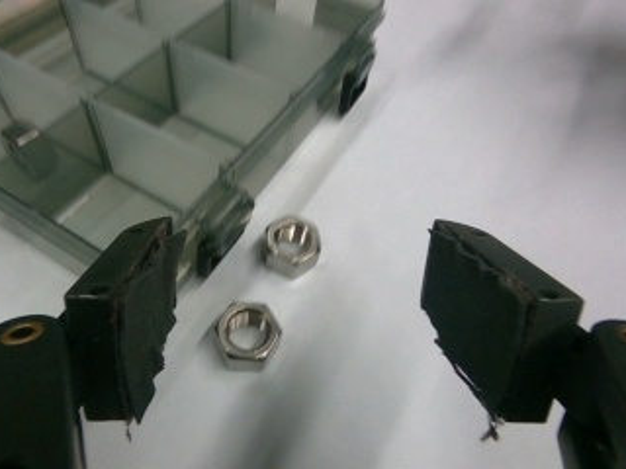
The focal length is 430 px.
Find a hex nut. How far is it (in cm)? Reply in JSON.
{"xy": [245, 315], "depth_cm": 14.9}
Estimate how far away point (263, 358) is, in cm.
13.9
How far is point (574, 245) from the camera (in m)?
0.190
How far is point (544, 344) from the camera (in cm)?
6.9
